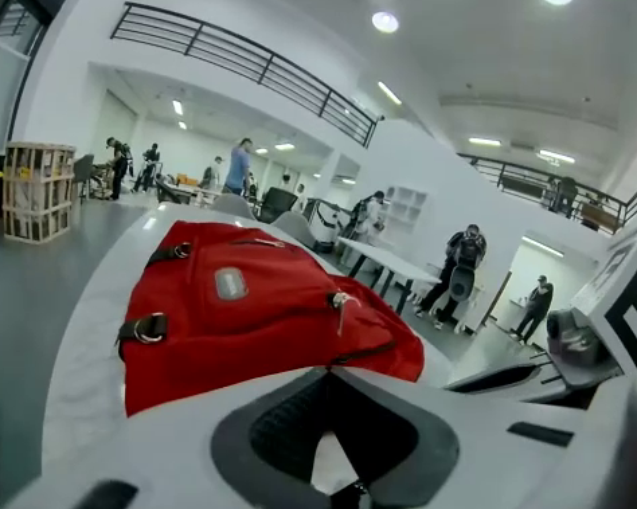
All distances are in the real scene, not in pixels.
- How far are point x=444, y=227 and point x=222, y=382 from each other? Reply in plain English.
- I get 3725 mm.
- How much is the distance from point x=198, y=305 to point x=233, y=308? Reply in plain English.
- 33 mm
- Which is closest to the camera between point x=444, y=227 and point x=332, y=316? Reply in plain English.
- Point x=332, y=316 is closer.
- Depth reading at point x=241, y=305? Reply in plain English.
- Approximately 144 mm.
